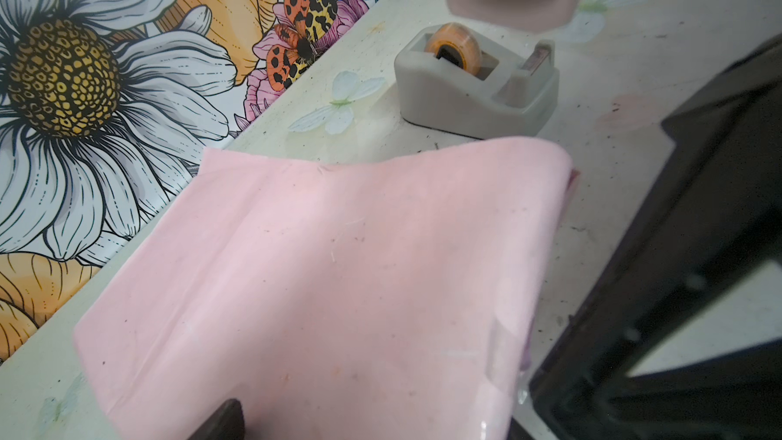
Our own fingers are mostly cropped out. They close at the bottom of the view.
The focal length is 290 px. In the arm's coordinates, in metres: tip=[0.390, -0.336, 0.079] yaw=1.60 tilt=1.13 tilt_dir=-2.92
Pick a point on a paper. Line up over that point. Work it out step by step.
Paper: pixel (338, 278)
Going straight down, the gripper lands at: (359, 420)
Error right in the image: about -0.002 m
Error up in the image: about 0.042 m
Image right, in the arm's axes = (cos(yaw), sin(yaw)) = (cos(1.60), sin(1.60)) = (-0.029, 1.000)
Image up, in the arm's axes = (-sin(yaw), cos(yaw)) = (-1.000, -0.029)
Move = error right * image right + error up * image up = -0.002 * (-0.029, 1.000) + 0.042 * (-1.000, -0.029) = (-0.042, -0.003) m
New position = tip + move = (0.390, -0.336) + (-0.042, -0.003) = (0.348, -0.339) m
Length of the move = sqrt((-0.042)^2 + (-0.003)^2) = 0.042 m
Lined up already (within 0.02 m)? 0.042 >= 0.02, so no
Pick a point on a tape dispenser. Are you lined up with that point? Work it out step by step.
Tape dispenser: pixel (474, 98)
Going straight down, the gripper lands at: (359, 420)
Error right in the image: about 0.077 m
Error up in the image: about 0.189 m
Image right, in the arm's axes = (cos(yaw), sin(yaw)) = (cos(1.60), sin(1.60)) = (-0.029, 1.000)
Image up, in the arm's axes = (-sin(yaw), cos(yaw)) = (-1.000, -0.029)
Move = error right * image right + error up * image up = 0.077 * (-0.029, 1.000) + 0.189 * (-1.000, -0.029) = (-0.191, 0.072) m
New position = tip + move = (0.390, -0.336) + (-0.191, 0.072) = (0.199, -0.264) m
Length of the move = sqrt((-0.191)^2 + 0.072^2) = 0.204 m
Lined up (within 0.02 m)? 0.204 >= 0.02, so no
